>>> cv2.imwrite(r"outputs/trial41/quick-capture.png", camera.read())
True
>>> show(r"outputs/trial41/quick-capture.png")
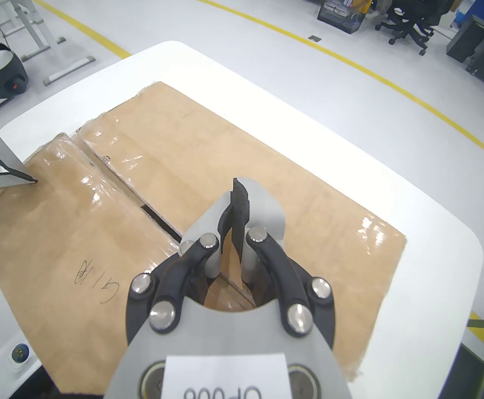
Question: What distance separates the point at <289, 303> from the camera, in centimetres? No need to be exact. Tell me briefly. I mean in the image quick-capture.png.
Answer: 6 centimeters or so.

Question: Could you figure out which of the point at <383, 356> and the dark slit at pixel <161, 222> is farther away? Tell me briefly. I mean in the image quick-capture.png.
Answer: The point at <383, 356>, I'd say.

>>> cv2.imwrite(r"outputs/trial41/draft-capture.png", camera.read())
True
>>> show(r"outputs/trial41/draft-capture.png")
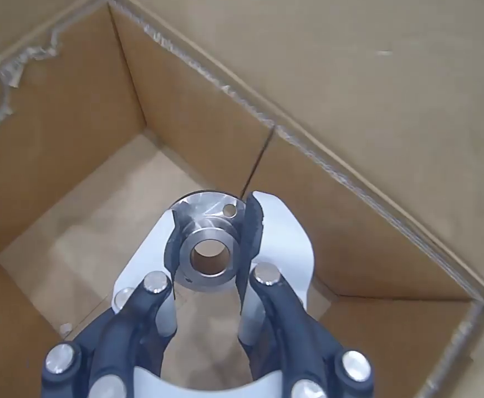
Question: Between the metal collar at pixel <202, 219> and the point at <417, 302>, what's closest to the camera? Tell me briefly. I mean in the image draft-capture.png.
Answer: The metal collar at pixel <202, 219>, I think.

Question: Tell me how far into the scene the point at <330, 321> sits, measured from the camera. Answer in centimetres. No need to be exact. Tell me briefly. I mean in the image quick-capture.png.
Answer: 6 centimeters or so.

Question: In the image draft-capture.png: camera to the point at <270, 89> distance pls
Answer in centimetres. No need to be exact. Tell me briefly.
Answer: The point at <270, 89> sits about 14 centimeters away.

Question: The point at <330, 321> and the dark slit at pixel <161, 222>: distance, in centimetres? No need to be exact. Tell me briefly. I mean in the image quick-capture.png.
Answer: It's about 13 centimeters.

